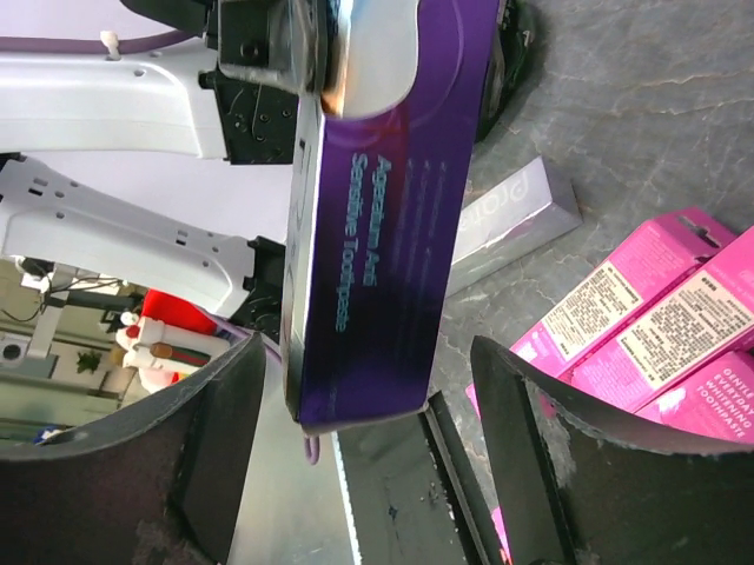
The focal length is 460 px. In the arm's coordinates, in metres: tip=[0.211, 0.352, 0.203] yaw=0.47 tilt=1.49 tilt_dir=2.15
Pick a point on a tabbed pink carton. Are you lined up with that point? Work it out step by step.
Tabbed pink carton: pixel (672, 244)
Where the gripper would land, going straight down: (369, 347)
Offset right in the image ≈ 0.057 m
Offset up in the image ≈ 0.081 m
Image right, in the arm's axes = (cos(yaw), sin(yaw)) = (cos(0.47), sin(0.47)) = (0.892, 0.453)
Image up, in the arm's axes = (-sin(yaw), cos(yaw)) = (-0.453, 0.892)
Move = offset right × image right + offset up × image up = 0.057 × (0.892, 0.453) + 0.081 × (-0.453, 0.892) = (0.014, 0.098) m
Target = tip + move = (0.211, 0.352) + (0.014, 0.098) = (0.225, 0.450) m
Length of the move = √(0.014² + 0.098²) = 0.099 m
Lined up (within 0.02 m)? 0.099 ≥ 0.02, so no
